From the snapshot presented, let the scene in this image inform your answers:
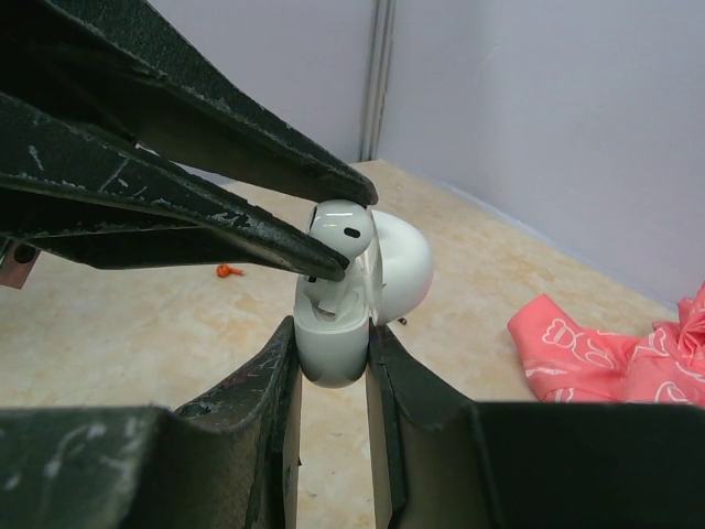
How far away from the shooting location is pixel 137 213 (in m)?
0.099

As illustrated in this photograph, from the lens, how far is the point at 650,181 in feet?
1.791

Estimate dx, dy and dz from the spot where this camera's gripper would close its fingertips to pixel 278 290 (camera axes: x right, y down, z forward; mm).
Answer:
(-83, 6, 355)

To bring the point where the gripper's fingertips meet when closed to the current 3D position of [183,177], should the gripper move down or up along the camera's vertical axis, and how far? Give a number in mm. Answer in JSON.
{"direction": "up", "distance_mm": 38}

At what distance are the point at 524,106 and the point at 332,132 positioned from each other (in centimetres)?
39.7

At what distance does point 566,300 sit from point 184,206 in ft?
1.823

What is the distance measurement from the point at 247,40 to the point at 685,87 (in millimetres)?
625

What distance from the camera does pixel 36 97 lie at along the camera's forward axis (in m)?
0.101

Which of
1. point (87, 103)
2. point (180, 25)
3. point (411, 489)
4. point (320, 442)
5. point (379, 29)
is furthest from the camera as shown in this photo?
point (379, 29)

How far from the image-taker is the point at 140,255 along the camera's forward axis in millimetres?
120

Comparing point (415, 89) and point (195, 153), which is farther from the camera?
point (415, 89)

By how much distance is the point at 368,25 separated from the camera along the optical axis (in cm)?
83.1

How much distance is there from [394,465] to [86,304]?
18.65 inches

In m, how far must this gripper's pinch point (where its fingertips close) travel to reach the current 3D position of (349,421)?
0.238

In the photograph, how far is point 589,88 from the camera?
0.577 m

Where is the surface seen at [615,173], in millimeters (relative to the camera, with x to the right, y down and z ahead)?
(356, -128, 579)

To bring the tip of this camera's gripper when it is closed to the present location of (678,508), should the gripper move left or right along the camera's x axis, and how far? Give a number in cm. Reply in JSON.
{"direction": "right", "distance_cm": 2.6}

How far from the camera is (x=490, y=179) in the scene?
2.467 ft

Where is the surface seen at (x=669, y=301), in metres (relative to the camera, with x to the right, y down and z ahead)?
(0.416, 0.044, 0.560)

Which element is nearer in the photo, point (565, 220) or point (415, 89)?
point (565, 220)

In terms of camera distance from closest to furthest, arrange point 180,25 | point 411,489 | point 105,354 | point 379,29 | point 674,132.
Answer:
point 411,489, point 105,354, point 674,132, point 180,25, point 379,29

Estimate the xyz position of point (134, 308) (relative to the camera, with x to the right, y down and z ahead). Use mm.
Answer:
(-230, 42, 454)

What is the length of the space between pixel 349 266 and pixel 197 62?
0.196ft

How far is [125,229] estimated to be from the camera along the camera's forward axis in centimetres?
10.1

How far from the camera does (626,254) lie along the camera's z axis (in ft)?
1.942

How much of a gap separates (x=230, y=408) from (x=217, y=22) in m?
0.753
